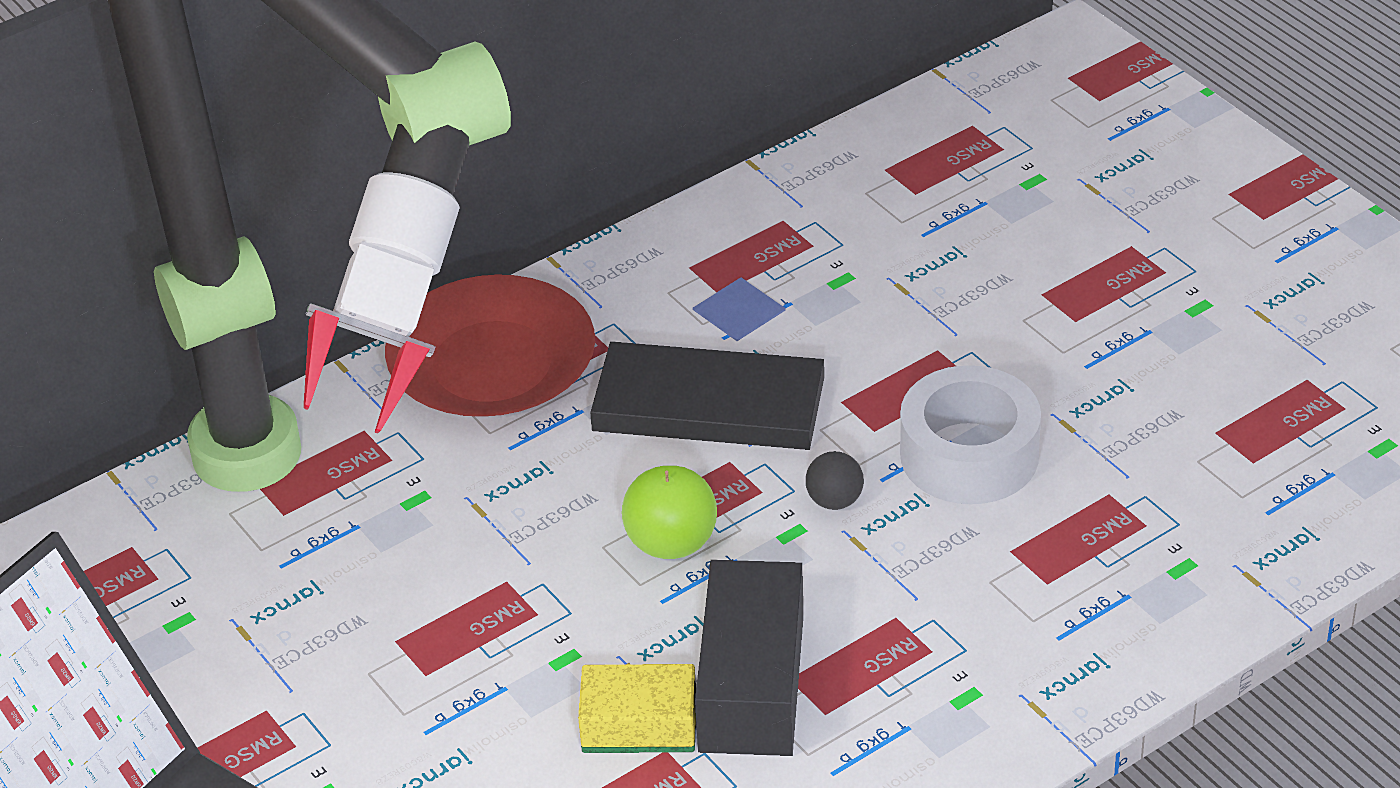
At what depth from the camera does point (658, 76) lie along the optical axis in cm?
271.3

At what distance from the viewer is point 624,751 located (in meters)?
2.26

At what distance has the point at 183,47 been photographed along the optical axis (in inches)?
88.22

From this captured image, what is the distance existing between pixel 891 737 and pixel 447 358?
0.56 m

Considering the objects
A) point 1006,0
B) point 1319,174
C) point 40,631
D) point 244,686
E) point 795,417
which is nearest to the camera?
point 40,631

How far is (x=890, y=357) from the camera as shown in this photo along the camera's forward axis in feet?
8.43

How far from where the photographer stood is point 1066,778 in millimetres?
2226

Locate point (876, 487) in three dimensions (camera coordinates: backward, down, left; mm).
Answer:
(-2455, 76, -144)

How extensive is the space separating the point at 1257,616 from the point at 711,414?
47.8cm

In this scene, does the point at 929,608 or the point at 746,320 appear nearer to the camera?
the point at 929,608

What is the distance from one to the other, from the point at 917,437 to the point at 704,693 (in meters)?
0.33

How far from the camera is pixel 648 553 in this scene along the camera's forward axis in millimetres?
2386

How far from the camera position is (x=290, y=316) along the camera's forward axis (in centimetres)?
260.4

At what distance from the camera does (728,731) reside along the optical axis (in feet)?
7.34

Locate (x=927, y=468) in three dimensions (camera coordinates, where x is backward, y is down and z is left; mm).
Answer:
(-2428, 60, -184)

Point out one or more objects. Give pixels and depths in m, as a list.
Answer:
- ball [834, 480]: 2.406 m

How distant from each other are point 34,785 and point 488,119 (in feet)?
1.91

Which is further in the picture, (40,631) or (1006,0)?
(1006,0)
